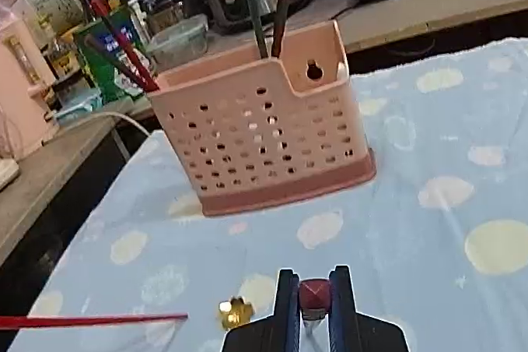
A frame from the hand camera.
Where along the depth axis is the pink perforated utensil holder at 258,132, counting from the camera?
44.0 cm
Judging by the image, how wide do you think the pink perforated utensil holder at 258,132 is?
18.1 cm
